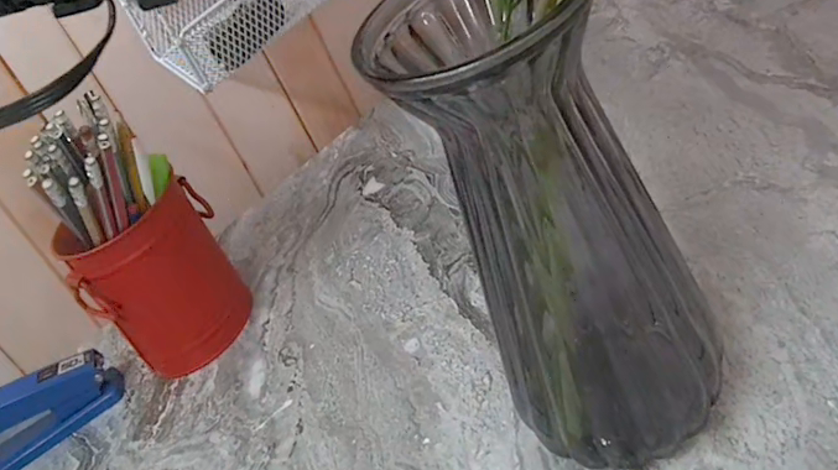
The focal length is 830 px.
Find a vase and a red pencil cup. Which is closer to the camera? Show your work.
Vase: at (600, 314), depth ≈ 33.8 cm
Red pencil cup: at (155, 278), depth ≈ 55.3 cm
Depths: 33.8 < 55.3
Closer to the camera: vase
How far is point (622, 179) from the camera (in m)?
0.337
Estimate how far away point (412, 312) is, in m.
0.536
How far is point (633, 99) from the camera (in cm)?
60.1
